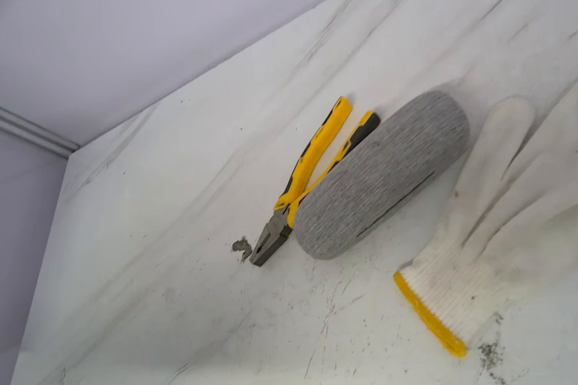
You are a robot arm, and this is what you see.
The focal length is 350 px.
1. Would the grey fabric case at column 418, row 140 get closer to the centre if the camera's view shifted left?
no
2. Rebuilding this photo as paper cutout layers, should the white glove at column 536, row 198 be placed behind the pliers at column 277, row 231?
no
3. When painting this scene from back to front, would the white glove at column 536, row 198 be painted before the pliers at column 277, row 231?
no
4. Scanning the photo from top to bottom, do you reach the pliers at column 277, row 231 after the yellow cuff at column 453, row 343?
no
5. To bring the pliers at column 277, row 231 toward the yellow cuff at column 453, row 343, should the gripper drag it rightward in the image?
yes
